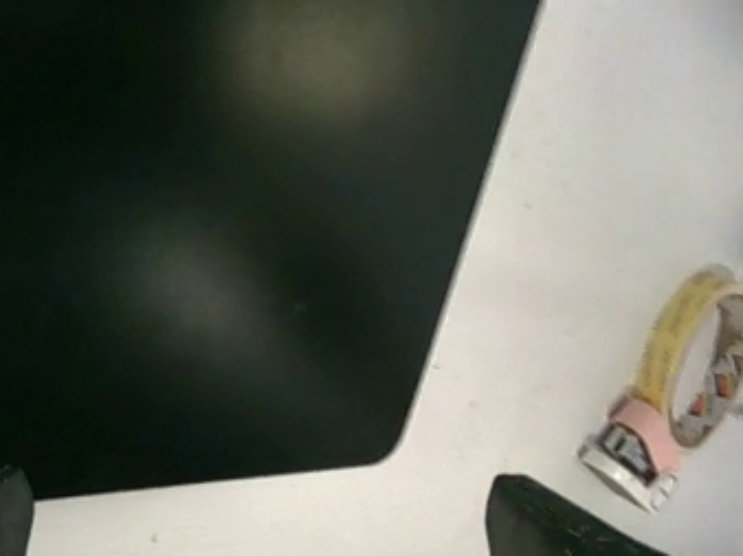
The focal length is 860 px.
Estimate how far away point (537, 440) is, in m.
0.414
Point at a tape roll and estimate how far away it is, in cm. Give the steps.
Position in the image: (634, 456)
Endpoints: (619, 493), (740, 284)
Size in the image = sqrt((740 - 619)^2 + (493 - 284)^2) = 241 px
True size: about 12.1 cm
Depth = focal length * true size / size in the image = 860 * 12.1 / 241 = 43.2 cm
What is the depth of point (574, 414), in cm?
42.3
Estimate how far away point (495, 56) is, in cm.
29.4
